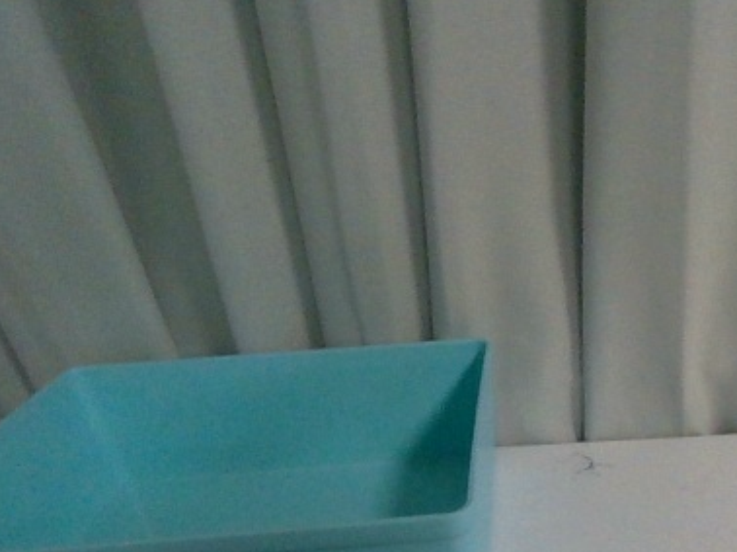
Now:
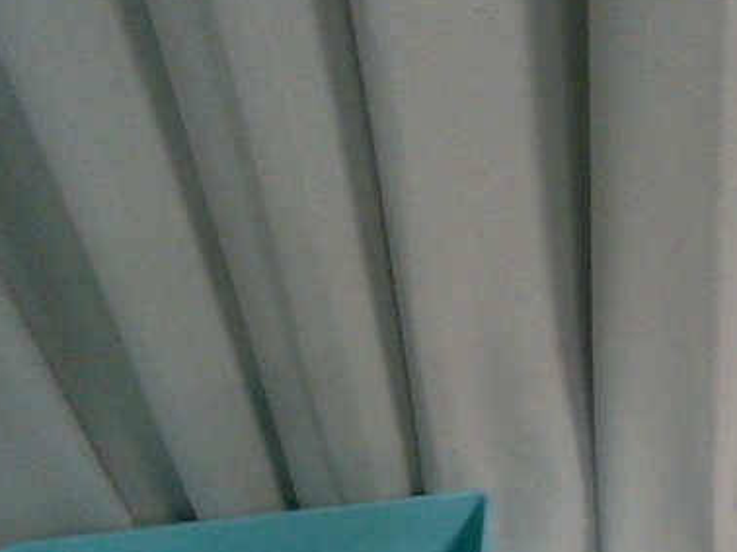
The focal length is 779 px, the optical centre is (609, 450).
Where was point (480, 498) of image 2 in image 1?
[482, 344]
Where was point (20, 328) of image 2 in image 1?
[100, 168]
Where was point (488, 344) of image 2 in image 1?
[494, 200]
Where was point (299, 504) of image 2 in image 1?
[326, 345]
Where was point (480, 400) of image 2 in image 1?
[485, 253]
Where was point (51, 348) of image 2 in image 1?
[122, 190]
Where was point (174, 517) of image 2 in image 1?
[218, 353]
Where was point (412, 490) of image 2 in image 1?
[424, 338]
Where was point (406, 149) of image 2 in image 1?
[435, 18]
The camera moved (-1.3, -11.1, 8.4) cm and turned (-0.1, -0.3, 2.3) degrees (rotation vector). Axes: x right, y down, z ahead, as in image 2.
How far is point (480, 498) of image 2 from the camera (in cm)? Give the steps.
In image 1: (482, 344)
Lens distortion: small
Corrected for the turn = (482, 344) rotated by (0.1, 0.3, -2.3) degrees = (482, 348)
Shift in y = 348 - 498 = -150 px
Pixels from centre = 348 - 450 = -102 px
Depth = (focal length * move down - pixels from centre * move ahead) / shift = (779 * (-11.1) - (-102) * 8.4) / (-150) = (-8646.9 - (-856.8)) / (-150) = -7790.1 / (-150) = 51.9 cm
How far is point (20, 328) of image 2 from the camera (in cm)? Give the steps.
In image 1: (100, 168)
Lens distortion: too large to triangulate
Depth by eye: about 44.7 cm
